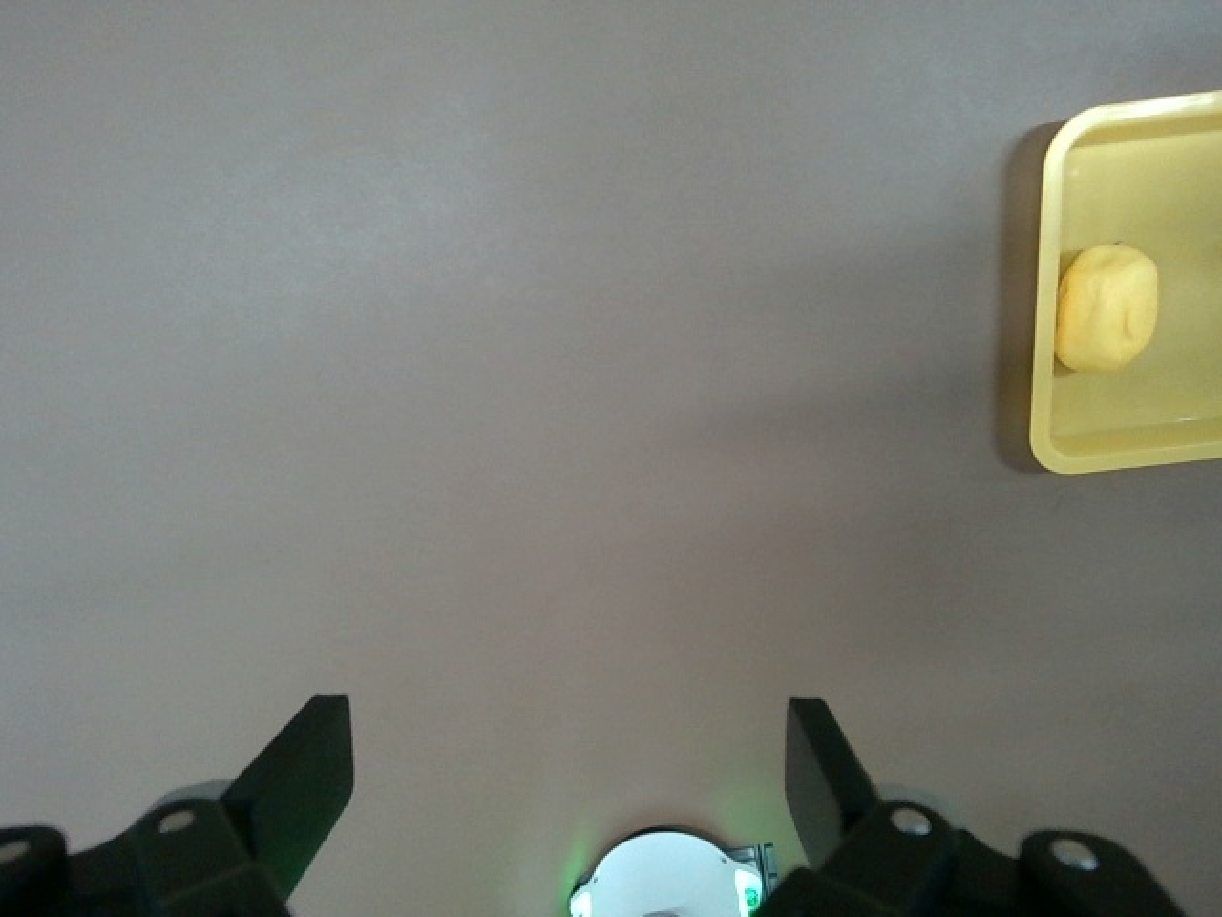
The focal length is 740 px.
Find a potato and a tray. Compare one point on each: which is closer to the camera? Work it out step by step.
Potato: pixel (1108, 308), depth ≈ 52.0 cm
Tray: pixel (1125, 451), depth ≈ 57.5 cm
Comparison: 52.0 < 57.5
Answer: potato
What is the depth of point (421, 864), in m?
0.72
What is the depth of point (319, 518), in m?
0.61
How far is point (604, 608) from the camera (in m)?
0.64
